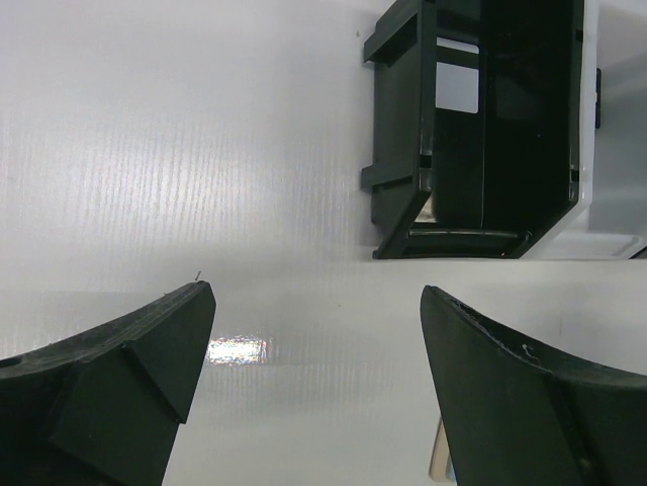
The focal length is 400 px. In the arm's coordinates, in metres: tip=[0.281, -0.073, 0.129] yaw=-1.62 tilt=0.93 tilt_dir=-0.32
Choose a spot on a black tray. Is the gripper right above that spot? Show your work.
Black tray: pixel (475, 132)
Going straight down, the gripper lands at: (262, 269)
Gap right in the image ≈ 0.169 m
Gap up in the image ≈ 0.106 m
Image right, in the arm's axes = (cos(yaw), sin(yaw)) = (cos(-1.62), sin(-1.62)) = (-0.049, -0.999)
Image up, in the arm's axes = (-sin(yaw), cos(yaw)) = (0.999, -0.049)
Move = gap right × image right + gap up × image up = 0.169 × (-0.049, -0.999) + 0.106 × (0.999, -0.049) = (0.098, -0.174) m
Goal = tip + move = (0.281, -0.073) + (0.098, -0.174) = (0.379, -0.247) m
Distance to move = √(0.098² + (-0.174)²) = 0.200 m
Lined up (within 0.02 m)? 0.200 ≥ 0.02, so no
